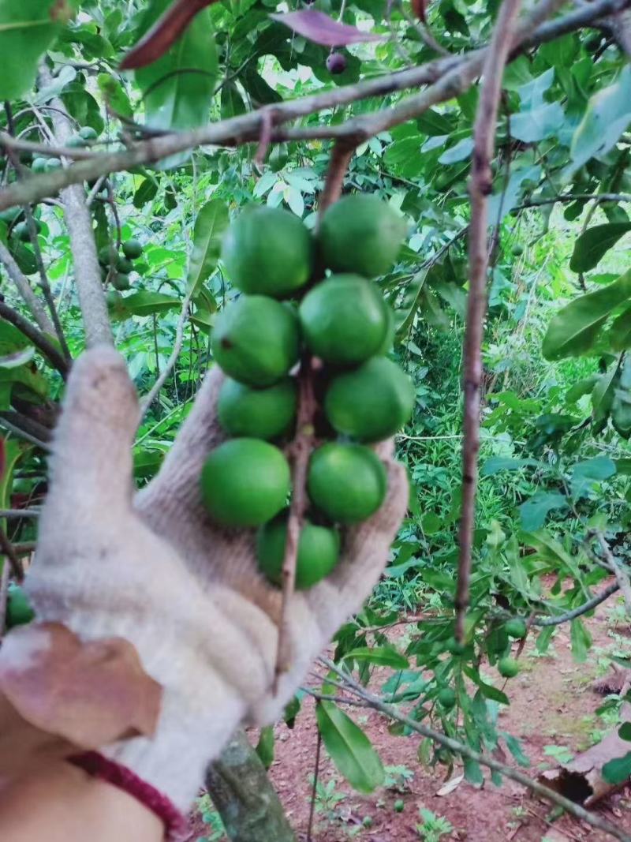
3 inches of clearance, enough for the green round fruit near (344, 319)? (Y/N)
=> Y
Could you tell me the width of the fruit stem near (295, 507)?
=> 0.2 inches
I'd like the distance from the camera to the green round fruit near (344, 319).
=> 15.6 inches
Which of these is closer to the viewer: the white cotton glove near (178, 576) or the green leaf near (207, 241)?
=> the white cotton glove
